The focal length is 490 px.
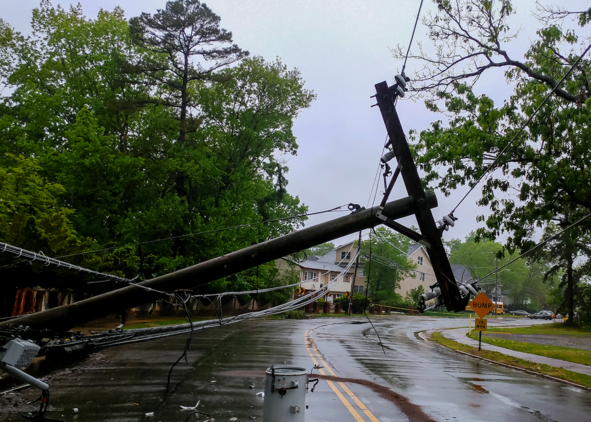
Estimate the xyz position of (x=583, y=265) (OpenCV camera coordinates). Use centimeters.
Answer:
(2704, 515, 4616)

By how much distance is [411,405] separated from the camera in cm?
941

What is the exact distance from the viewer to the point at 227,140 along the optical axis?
31859 mm

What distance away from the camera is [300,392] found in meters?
6.75

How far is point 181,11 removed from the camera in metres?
29.5

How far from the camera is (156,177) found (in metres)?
27.8

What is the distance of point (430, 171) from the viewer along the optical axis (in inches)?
616

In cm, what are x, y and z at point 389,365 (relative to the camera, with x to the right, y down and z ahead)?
(296, 484, 1540)

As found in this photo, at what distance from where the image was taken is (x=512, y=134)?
14148 mm

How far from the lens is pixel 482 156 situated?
1438cm

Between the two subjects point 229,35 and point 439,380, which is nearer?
point 439,380

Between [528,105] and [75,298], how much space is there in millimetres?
23106

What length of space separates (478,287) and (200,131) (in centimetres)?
2429

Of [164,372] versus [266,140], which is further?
[266,140]

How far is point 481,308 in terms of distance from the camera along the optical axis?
68.0 ft

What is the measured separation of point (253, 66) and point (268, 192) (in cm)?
876

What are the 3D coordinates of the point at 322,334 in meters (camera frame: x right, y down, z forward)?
(1.45, 6.66, 26.47)

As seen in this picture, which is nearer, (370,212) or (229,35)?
(370,212)

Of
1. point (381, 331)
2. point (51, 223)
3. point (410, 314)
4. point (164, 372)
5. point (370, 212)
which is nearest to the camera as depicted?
point (370, 212)

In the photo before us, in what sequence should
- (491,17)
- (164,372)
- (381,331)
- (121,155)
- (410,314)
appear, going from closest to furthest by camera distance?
1. (164,372)
2. (491,17)
3. (121,155)
4. (381,331)
5. (410,314)

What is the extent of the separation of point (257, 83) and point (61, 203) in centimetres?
1569

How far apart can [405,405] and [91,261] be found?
50.7 feet

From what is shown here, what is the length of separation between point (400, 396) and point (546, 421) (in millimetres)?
2731
